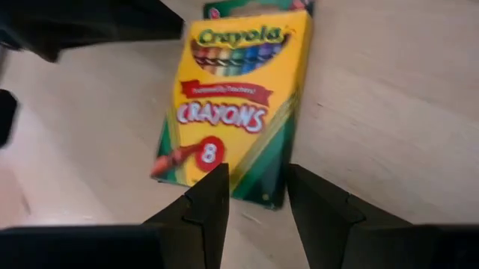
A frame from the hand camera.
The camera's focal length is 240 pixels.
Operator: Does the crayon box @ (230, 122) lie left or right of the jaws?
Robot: Left!
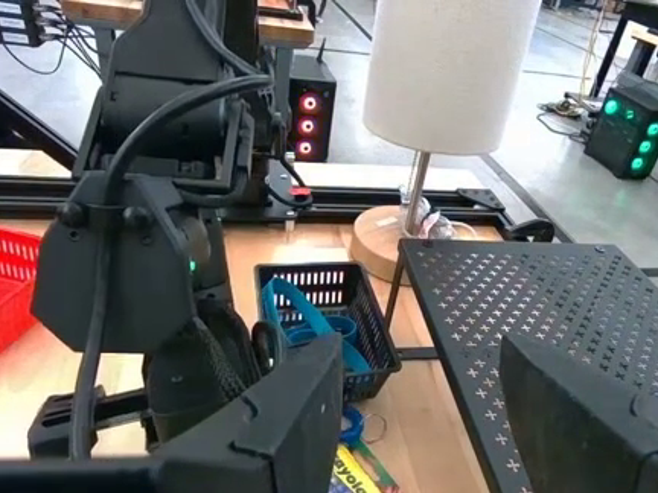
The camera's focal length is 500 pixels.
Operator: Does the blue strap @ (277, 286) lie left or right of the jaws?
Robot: Left!
